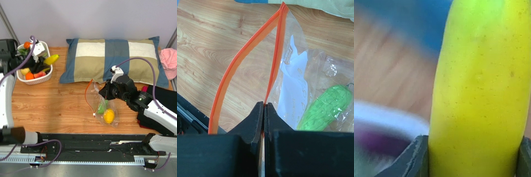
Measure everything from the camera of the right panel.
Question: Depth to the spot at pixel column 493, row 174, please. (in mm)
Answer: Approximately 126 millimetres.

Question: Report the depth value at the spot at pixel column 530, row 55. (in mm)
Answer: Approximately 118 millimetres.

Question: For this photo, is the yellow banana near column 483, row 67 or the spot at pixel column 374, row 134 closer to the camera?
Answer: The yellow banana near column 483, row 67.

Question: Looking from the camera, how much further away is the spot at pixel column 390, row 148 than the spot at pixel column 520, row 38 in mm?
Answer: Approximately 375 millimetres.

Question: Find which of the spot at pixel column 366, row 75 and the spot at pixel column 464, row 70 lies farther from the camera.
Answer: The spot at pixel column 366, row 75.

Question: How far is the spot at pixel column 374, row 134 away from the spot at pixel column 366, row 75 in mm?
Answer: Approximately 119 millimetres.

